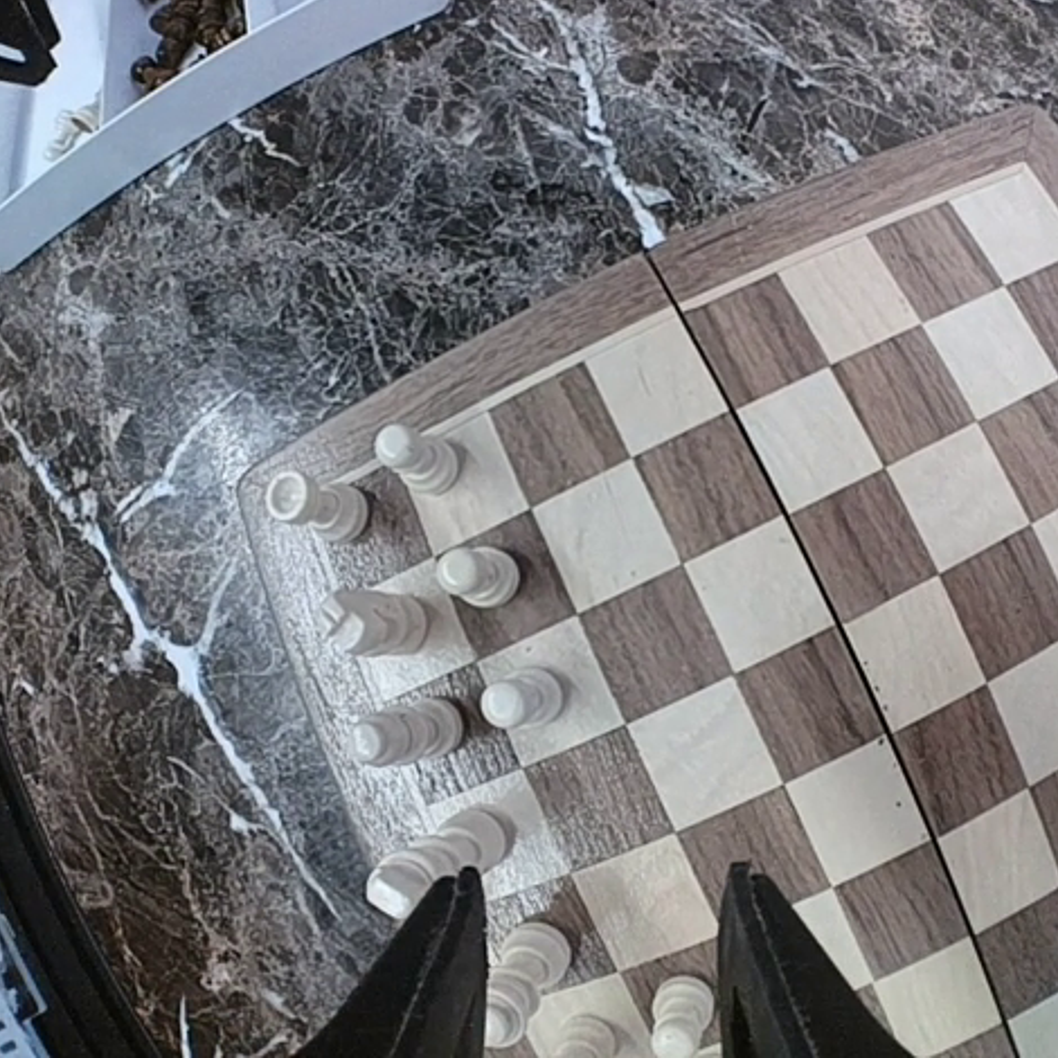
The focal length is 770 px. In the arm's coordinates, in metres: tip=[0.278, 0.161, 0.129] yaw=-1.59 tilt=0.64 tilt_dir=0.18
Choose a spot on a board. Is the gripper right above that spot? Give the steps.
Board: at (924, 613)
Spot straight below the gripper: (658, 793)
Error right in the image ~ 0.067 m
Error up in the image ~ 0.043 m
Image right, in the arm's axes = (cos(yaw), sin(yaw)) = (cos(-1.59), sin(-1.59)) = (-0.019, -1.000)
Image up, in the arm's axes = (-sin(yaw), cos(yaw)) = (1.000, -0.019)
Move = error right * image right + error up * image up = 0.067 * (-0.019, -1.000) + 0.043 * (1.000, -0.019) = (0.042, -0.068) m
Target = tip + move = (0.278, 0.161) + (0.042, -0.068) = (0.320, 0.093) m
Length of the move = sqrt(0.042**2 + (-0.068)**2) = 0.080 m
Lined up (within 0.02 m)? 0.080 >= 0.02, so no
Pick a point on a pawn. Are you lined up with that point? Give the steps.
Pawn: at (428, 462)
Spot straight below the gripper: (658, 793)
Error right in the image ~ -0.058 m
Error up in the image ~ 0.084 m
Image right, in the arm's axes = (cos(yaw), sin(yaw)) = (cos(-1.59), sin(-1.59)) = (-0.019, -1.000)
Image up, in the arm's axes = (-sin(yaw), cos(yaw)) = (1.000, -0.019)
Move = error right * image right + error up * image up = -0.058 * (-0.019, -1.000) + 0.084 * (1.000, -0.019) = (0.085, 0.056) m
Target = tip + move = (0.278, 0.161) + (0.085, 0.056) = (0.363, 0.217) m
Length of the move = sqrt(0.085**2 + 0.056**2) = 0.102 m
Lined up (within 0.02 m)? 0.102 >= 0.02, so no
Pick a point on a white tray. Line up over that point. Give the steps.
White tray: at (19, 196)
Spot straight below the gripper: (658, 793)
Error right in the image ~ -0.277 m
Error up in the image ~ 0.224 m
Image right, in the arm's axes = (cos(yaw), sin(yaw)) = (cos(-1.59), sin(-1.59)) = (-0.019, -1.000)
Image up, in the arm's axes = (-sin(yaw), cos(yaw)) = (1.000, -0.019)
Move = error right * image right + error up * image up = -0.277 * (-0.019, -1.000) + 0.224 * (1.000, -0.019) = (0.229, 0.273) m
Target = tip + move = (0.278, 0.161) + (0.229, 0.273) = (0.507, 0.434) m
Length of the move = sqrt(0.229**2 + 0.273**2) = 0.356 m
Lined up before the move (within 0.02 m)? 0.356 >= 0.02, so no
